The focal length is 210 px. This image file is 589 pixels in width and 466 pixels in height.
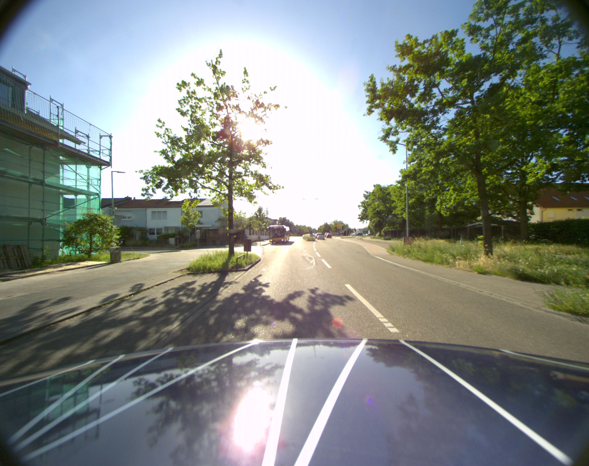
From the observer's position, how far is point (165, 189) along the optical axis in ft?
33.0

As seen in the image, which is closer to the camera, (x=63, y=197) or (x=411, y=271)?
(x=411, y=271)

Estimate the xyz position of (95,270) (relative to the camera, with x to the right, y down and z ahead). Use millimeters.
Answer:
(-8779, 1545, 9079)

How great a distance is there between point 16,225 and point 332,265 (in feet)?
52.9

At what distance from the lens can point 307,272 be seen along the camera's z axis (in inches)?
359

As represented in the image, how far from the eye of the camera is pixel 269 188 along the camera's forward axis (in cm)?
1195

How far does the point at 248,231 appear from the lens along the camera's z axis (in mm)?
34192

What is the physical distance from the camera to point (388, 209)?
35776 mm

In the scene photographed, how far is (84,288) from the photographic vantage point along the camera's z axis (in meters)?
6.19

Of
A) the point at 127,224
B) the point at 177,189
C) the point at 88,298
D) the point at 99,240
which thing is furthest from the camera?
the point at 127,224

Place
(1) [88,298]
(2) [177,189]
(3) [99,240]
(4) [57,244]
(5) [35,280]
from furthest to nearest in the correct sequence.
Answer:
(4) [57,244] > (3) [99,240] > (2) [177,189] > (5) [35,280] > (1) [88,298]

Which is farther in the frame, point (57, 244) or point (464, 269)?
point (57, 244)

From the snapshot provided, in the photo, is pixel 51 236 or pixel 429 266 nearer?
pixel 429 266

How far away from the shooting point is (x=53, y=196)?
39.5 feet

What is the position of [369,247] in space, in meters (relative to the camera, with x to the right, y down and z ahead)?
(8.98, 1.52, 25.06)

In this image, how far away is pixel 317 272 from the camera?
8.88m

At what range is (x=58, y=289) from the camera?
6102mm

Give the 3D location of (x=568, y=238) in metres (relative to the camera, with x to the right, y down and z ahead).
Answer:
(19.61, 0.24, 14.87)

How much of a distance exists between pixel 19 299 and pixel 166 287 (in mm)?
3151

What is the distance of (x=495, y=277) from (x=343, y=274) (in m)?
5.22

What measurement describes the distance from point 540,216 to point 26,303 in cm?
5749

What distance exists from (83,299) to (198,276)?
3.15m

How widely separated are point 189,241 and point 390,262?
91.2 ft
